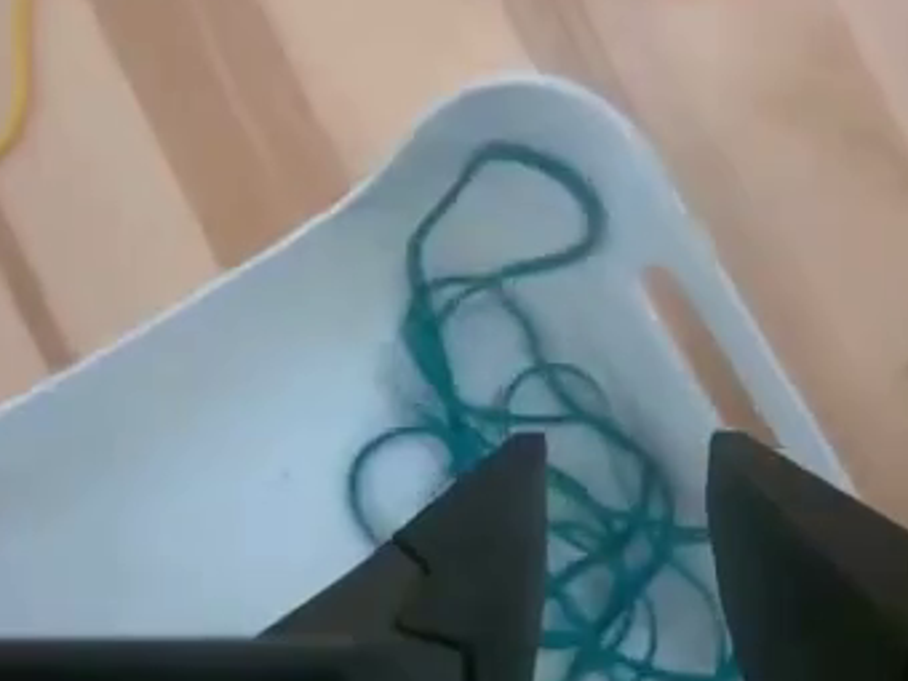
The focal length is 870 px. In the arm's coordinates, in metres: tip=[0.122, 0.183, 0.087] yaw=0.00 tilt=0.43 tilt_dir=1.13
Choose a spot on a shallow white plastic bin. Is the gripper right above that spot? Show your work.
Shallow white plastic bin: pixel (126, 508)
Spot straight below the gripper: (509, 403)
Gap right in the picture: about -0.087 m
Gap up in the picture: about -0.022 m
Picture right, in the arm's axes = (cos(yaw), sin(yaw)) = (cos(0.00), sin(0.00)) = (1.000, 0.000)
Picture up, in the arm's axes = (-sin(yaw), cos(yaw)) = (0.000, 1.000)
Move = gap right * picture right + gap up * picture up = -0.087 * (1.000, 0.000) + (-0.022) * (0.000, 1.000) = (-0.087, -0.022) m
Target = tip + move = (0.122, 0.183) + (-0.087, -0.022) = (0.035, 0.161) m
Length of the move = sqrt((-0.087)^2 + (-0.022)^2) = 0.090 m
Lined up (within 0.02 m)? 0.090 >= 0.02, so no
